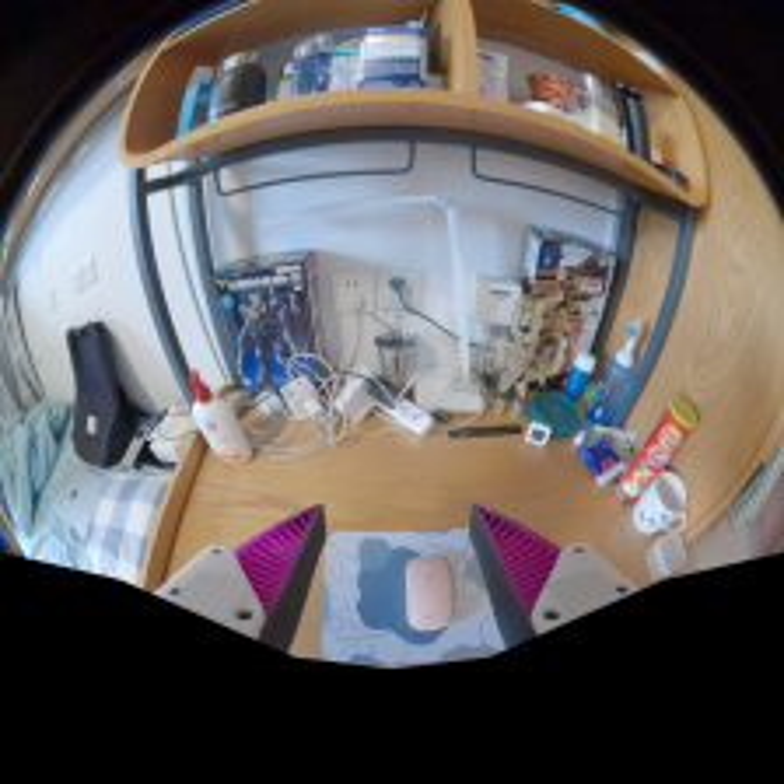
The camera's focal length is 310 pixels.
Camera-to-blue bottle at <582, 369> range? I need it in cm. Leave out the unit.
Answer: 57.8
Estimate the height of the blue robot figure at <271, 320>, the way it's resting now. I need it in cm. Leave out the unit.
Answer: 24.6
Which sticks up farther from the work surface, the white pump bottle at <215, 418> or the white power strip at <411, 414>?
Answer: white pump bottle
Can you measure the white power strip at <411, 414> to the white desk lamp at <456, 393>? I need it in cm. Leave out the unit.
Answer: 13.3
